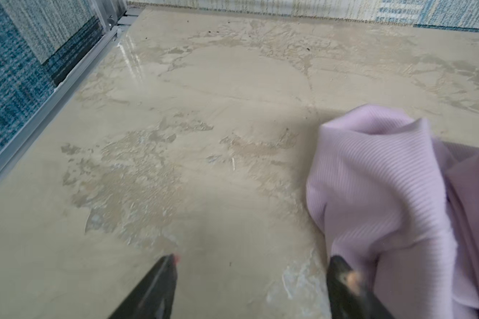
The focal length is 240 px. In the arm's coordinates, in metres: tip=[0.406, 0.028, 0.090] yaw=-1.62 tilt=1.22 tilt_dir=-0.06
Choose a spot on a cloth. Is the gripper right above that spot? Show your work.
Cloth: pixel (442, 203)
Spot straight below the gripper: (247, 310)
Gap right in the image ≈ 0.087 m
Gap up in the image ≈ 0.024 m
Image right, in the arm's axes = (cos(yaw), sin(yaw)) = (cos(-1.62), sin(-1.62)) = (-0.049, -0.999)
Image up, in the arm's axes = (-sin(yaw), cos(yaw)) = (0.999, -0.049)
Move = gap right × image right + gap up × image up = 0.087 × (-0.049, -0.999) + 0.024 × (0.999, -0.049) = (0.020, -0.088) m
Goal = tip + move = (0.406, 0.028) + (0.020, -0.088) = (0.426, -0.060) m
Distance to move = √(0.020² + (-0.088)²) = 0.090 m
Lined up (within 0.02 m)? 0.090 ≥ 0.02, so no
